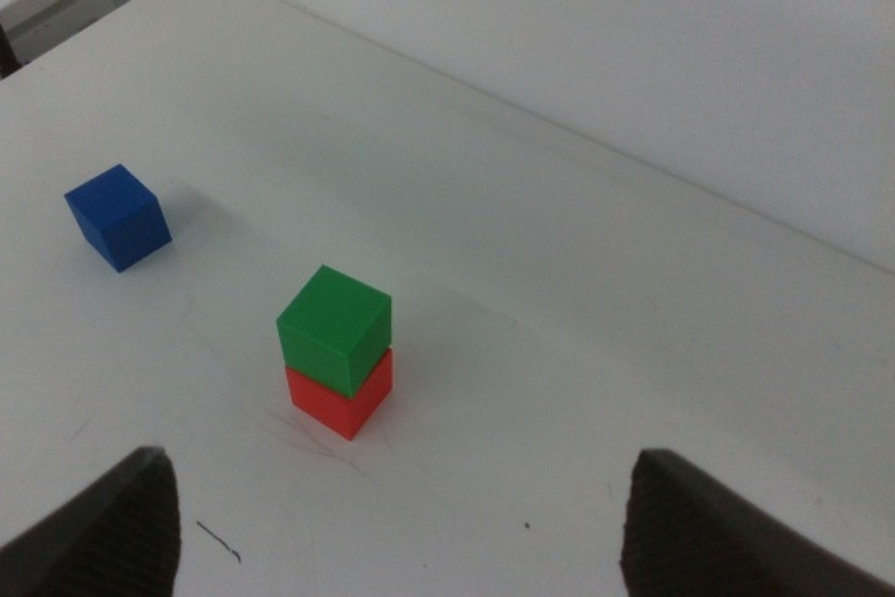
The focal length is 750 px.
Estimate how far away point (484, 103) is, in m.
0.686
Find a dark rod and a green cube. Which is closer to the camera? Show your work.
Dark rod: at (5, 42), depth ≈ 76.4 cm
Green cube: at (333, 324), depth ≈ 43.2 cm
Depths: 43.2 < 76.4
Closer to the camera: green cube
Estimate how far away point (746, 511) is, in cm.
9.5
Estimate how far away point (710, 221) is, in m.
0.605
